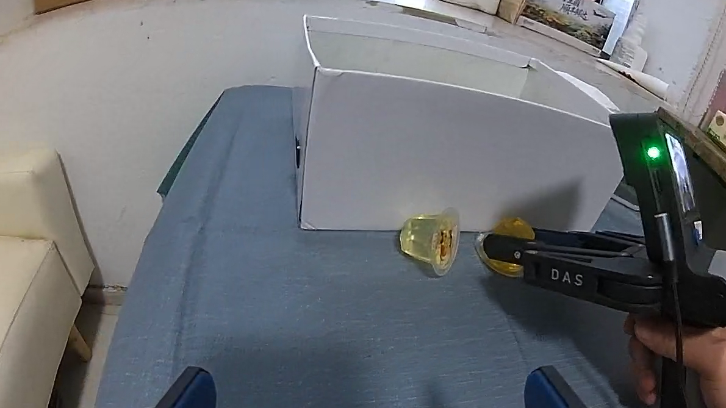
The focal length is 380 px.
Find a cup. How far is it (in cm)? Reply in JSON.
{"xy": [429, 238], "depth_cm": 24.5}
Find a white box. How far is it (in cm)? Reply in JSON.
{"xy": [409, 123], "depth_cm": 21.9}
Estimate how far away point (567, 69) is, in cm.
54.8
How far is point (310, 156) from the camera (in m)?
0.225
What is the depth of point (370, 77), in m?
0.193
